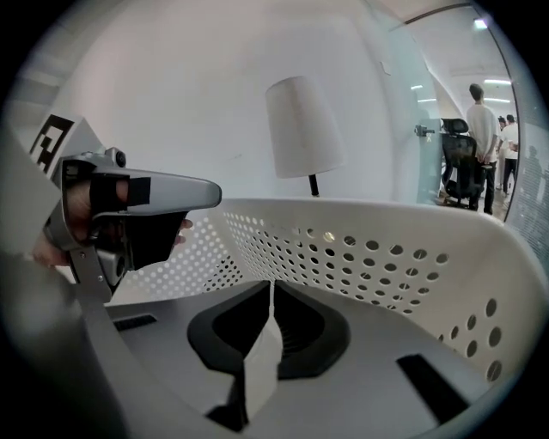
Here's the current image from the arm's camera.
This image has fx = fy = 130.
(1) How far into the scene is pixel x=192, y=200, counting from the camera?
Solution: About 9.6 cm
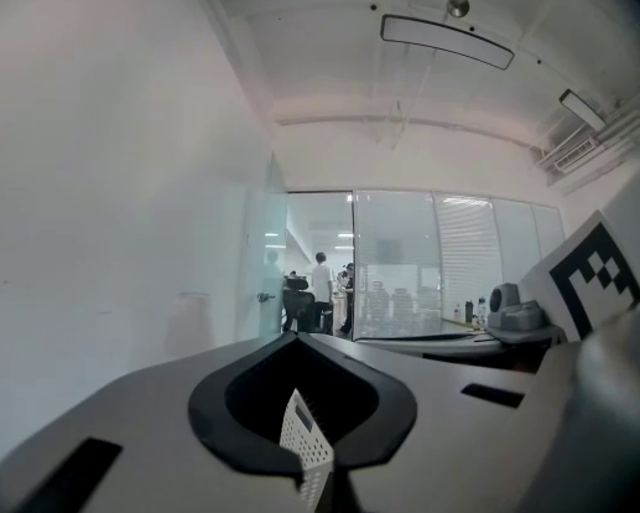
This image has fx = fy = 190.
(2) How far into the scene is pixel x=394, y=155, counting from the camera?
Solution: About 241.3 cm
